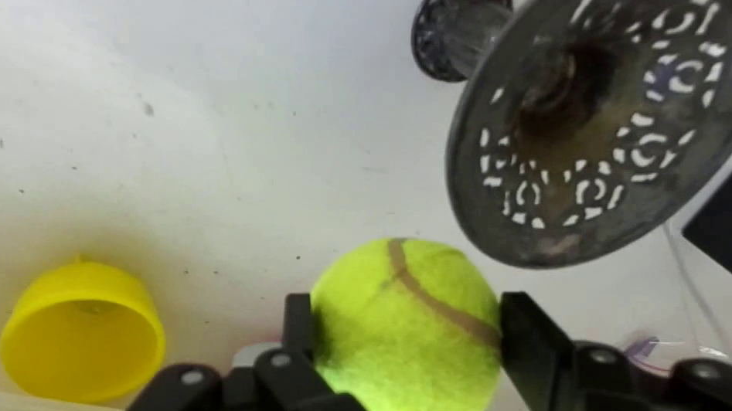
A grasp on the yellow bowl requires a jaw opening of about 0.059 m.
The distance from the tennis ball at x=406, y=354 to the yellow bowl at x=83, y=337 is 0.152 m.
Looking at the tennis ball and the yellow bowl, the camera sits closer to the tennis ball.
